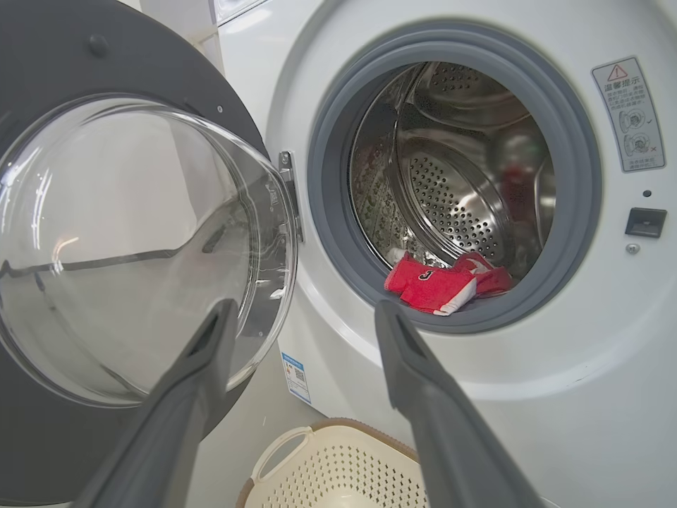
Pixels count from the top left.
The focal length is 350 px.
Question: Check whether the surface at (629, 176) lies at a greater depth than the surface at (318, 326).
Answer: Nope.

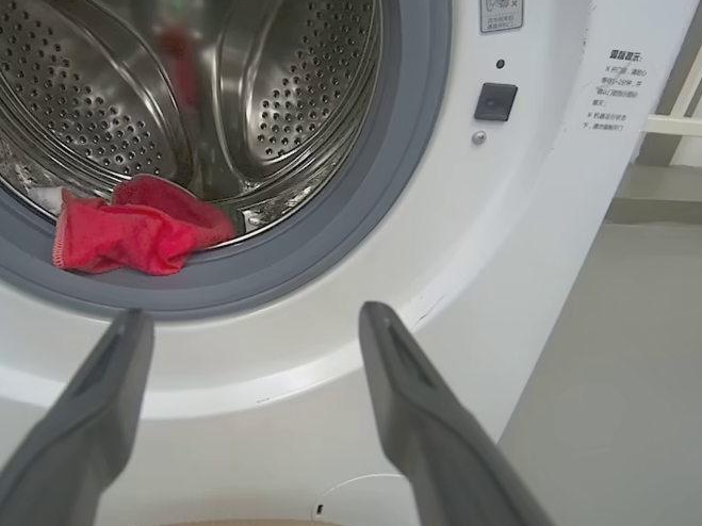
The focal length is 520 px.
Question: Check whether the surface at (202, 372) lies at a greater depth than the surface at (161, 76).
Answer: Nope.

